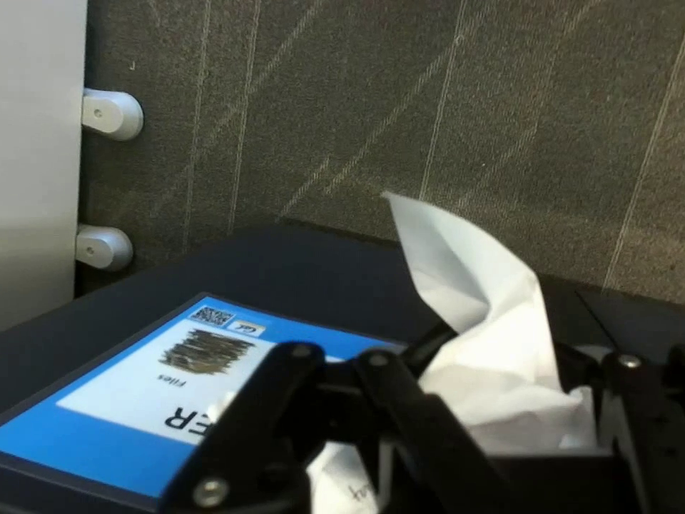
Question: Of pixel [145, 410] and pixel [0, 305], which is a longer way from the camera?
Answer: pixel [0, 305]

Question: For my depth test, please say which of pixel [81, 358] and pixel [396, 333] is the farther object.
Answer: pixel [396, 333]

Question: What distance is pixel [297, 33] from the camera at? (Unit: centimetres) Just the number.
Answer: 80.4

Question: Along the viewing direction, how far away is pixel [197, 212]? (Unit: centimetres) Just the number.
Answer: 90.8

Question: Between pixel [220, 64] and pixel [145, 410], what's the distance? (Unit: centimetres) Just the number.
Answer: 68.2

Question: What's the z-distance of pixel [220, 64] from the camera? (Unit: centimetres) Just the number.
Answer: 84.1

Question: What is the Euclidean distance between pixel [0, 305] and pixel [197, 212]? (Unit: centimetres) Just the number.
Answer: 31.5

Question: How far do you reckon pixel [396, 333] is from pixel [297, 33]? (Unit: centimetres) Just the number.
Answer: 55.0

